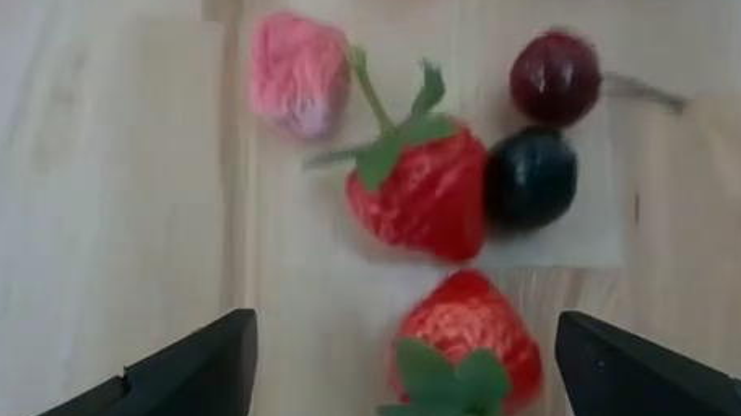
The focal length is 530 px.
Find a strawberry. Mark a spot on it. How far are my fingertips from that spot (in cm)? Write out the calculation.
Where the fingertips would meet: at (411, 333), depth ~ 11.0 cm
Strawberry: at (470, 338), depth ~ 10.1 cm
Forward = object depth - fingertip depth = 10.1 - 11.0 = -0.9 cm
Right of the fingertips ~ 1.1 cm
Down from the fingertips ~ 0.0 cm
Total distance = sqrt(forward**2 + right**2 + down**2) = sqrt((-0.9)**2 + 1.1**2 + 0.0**2) = 1.4 cm
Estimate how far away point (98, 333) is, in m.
0.122
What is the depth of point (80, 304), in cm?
12.3
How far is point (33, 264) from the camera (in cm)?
12.4
